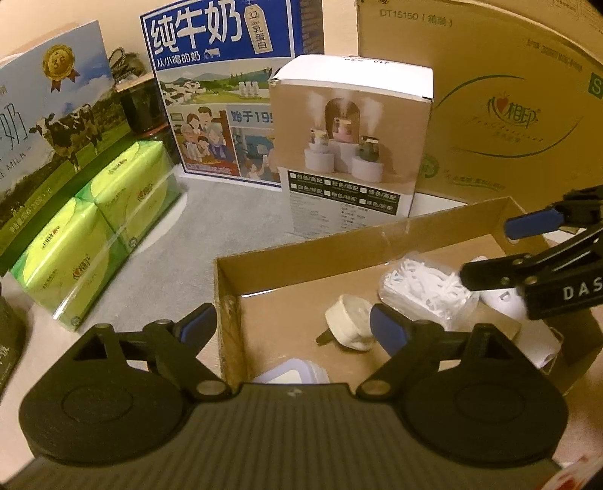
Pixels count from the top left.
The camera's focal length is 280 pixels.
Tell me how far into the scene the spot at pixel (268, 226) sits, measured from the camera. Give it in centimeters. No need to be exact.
About 34 cm.
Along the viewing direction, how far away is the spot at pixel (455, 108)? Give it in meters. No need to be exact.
Roughly 0.26 m.
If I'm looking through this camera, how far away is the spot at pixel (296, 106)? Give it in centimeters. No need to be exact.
The spot at pixel (296, 106) sits about 21 cm away.
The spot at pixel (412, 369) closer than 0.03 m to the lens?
nope
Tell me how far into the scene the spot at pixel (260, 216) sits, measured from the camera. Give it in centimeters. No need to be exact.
Roughly 36 cm from the viewpoint.
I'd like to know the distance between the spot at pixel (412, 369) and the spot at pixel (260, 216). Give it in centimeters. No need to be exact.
I'd say 31 cm.
